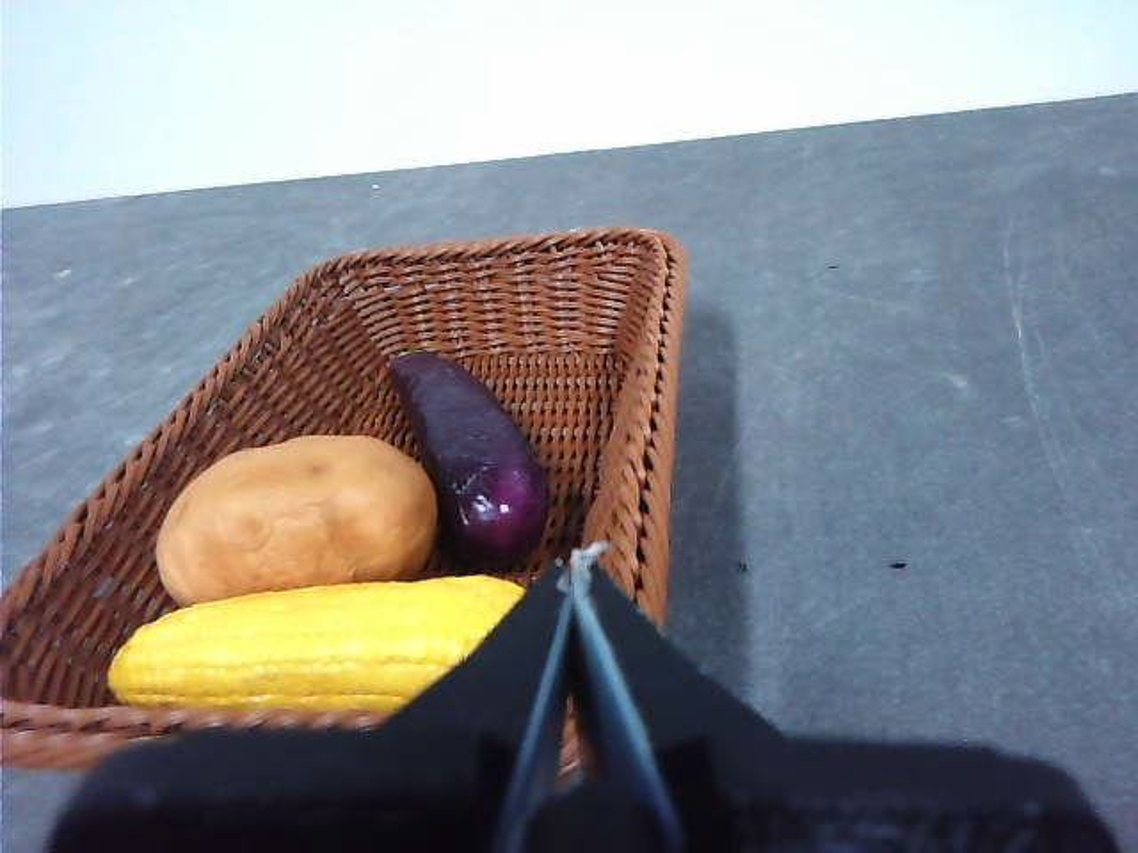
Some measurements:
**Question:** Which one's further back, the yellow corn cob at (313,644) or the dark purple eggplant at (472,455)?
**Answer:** the dark purple eggplant

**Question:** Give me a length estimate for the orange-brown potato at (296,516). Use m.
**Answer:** 0.088 m

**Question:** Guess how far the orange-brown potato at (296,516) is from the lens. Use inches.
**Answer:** 9.6 in

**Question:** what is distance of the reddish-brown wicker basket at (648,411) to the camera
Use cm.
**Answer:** 27.1 cm

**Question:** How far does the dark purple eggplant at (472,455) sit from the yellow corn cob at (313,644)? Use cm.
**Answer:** 8.5 cm

